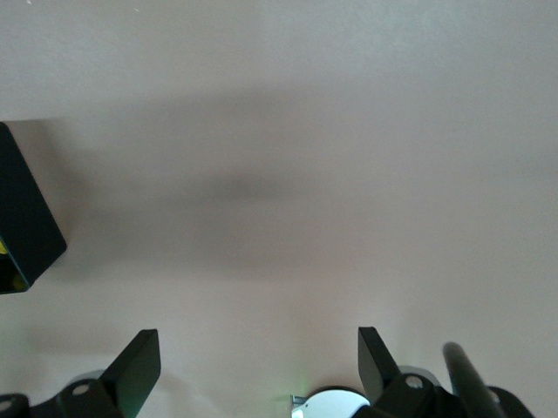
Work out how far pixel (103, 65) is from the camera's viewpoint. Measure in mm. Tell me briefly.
Depth: 447 millimeters.
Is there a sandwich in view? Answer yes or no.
no
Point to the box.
(22, 218)
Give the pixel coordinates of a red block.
I don't see a red block.
